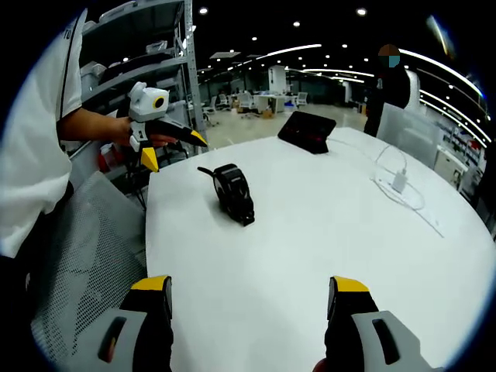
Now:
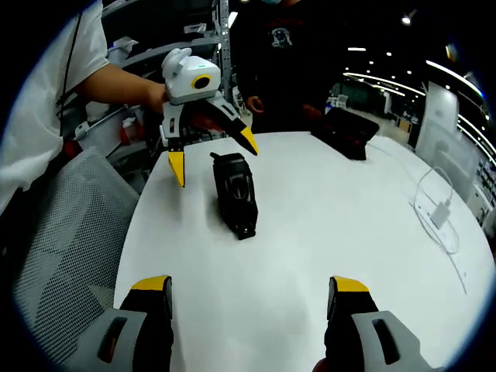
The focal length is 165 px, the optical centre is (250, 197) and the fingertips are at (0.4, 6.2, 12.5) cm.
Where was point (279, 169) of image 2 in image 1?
[257, 172]
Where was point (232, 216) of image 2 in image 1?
[236, 209]
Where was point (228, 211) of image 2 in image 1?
[233, 206]
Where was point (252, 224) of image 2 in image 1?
[251, 213]
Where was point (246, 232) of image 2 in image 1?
[248, 219]
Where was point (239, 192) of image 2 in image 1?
[240, 190]
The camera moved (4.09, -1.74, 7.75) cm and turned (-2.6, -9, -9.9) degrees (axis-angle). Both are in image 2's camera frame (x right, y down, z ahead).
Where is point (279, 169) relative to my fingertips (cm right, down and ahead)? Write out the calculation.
Match in image 1: (257, 172)
Lens distortion: small
Without the rotation = (257, 172) rotated by (2.6, 9, 9.9) degrees = (288, 168)
Shift in x = 288 - 279 = 9 px, too small to triangulate
Depth: about 34.4 cm
Right of the camera: about 6.3 cm
Down from the camera: about -6.1 cm
Offset = (right, down, depth) - fingertips = (6.3, -6.1, 34.4) - (0.4, 6.2, 12.5) = (5.9, -12.3, 21.9) cm
Between the fingers? no
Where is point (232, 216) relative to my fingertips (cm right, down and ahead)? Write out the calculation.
Match in image 1: (236, 209)
Lens distortion: small
Without the rotation = (236, 209) rotated by (2.6, 9, 9.9) degrees = (261, 201)
Shift in x = 261 - 232 = 29 px
Pixels from centre = 261 - 250 = 11 px
Depth = (focal length * move right - pixels from centre * move ahead) / shift = (165 * 4.09 - 11 * 7.75) / 29 = (674.85 - 85.25) / 29 = 589.6 / 29 = 20.3 cm
Right of the camera = (x - centre x) * depth / focal length = (232 - 250) * 20.3 / 165 = -2.2 cm
Down from the camera = (y - centre y) * depth / focal length = (216 - 197) * 20.3 / 165 = 2.3 cm
Offset = (right, down, depth) - fingertips = (-2.2, 2.3, 20.3) - (0.4, 6.2, 12.5) = (-2.6, -3.9, 7.8) cm
Between the fingers? no
